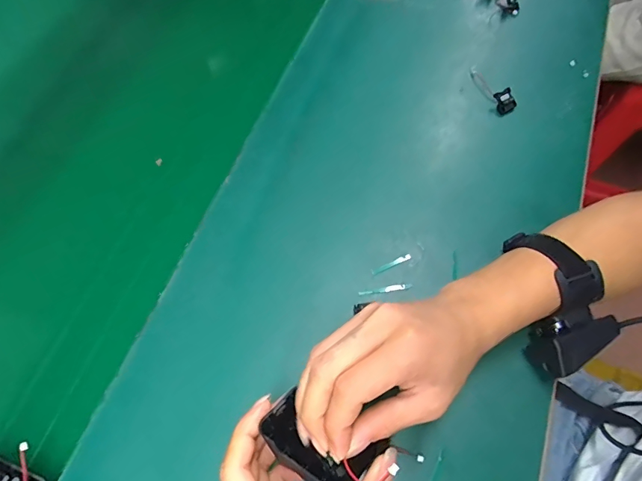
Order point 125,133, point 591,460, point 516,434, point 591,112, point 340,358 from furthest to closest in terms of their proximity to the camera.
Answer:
point 125,133
point 591,112
point 591,460
point 516,434
point 340,358

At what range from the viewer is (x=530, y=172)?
41.7 centimetres

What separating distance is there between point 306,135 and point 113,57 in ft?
0.944

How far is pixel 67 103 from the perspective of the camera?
52.1 cm

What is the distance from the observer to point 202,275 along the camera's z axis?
1.312 ft

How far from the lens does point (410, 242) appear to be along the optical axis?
1.312 feet

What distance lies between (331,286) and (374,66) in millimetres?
273

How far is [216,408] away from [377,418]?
166mm

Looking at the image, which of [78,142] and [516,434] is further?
[78,142]

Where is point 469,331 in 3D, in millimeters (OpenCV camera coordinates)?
(96, 59, 267)

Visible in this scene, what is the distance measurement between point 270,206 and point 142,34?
1.044 ft

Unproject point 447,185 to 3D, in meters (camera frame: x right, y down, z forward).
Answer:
(0.132, -0.057, 0.431)

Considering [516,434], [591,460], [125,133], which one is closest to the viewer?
[516,434]

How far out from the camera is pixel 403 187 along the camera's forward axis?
428mm

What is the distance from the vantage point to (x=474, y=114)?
459 millimetres

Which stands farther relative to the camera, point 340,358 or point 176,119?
point 176,119

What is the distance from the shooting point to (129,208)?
1.497 ft

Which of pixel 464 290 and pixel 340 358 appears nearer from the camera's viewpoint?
pixel 340 358

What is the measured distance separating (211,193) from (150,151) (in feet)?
0.318

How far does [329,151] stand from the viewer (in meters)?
0.452

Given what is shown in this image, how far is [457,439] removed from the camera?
328 millimetres

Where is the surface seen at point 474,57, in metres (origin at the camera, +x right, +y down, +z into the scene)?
(0.187, -0.222, 0.500)

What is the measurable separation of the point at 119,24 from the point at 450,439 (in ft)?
2.043
